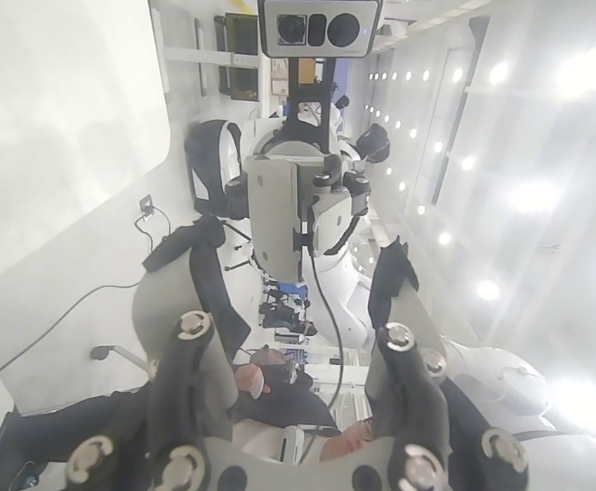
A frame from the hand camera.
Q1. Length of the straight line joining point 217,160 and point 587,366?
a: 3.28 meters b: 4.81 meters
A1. b

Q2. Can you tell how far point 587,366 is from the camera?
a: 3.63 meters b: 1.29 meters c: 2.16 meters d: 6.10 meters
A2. a

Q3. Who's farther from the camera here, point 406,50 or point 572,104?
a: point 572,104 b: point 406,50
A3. b

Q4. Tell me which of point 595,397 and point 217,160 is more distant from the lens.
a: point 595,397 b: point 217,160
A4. a

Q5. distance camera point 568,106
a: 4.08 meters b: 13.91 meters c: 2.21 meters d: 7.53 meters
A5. a

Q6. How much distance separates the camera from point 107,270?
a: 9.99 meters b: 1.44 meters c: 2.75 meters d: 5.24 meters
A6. b

